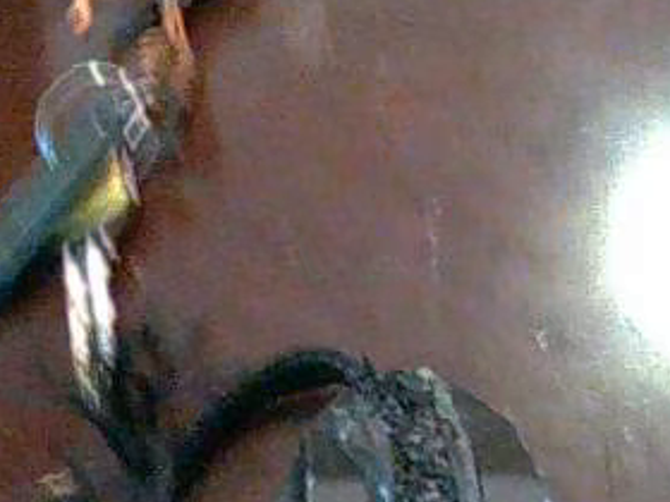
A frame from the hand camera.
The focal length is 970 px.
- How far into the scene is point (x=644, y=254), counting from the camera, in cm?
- Approximately 12.3 cm.
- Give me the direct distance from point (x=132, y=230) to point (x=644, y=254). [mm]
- I'd say 78 mm.
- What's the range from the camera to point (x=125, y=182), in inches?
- Estimated at 6.2 in.
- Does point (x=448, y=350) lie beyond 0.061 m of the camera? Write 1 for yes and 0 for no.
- 1
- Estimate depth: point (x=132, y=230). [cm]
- Approximately 15.3 cm.
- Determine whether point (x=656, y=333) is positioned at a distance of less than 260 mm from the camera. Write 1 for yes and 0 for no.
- 1
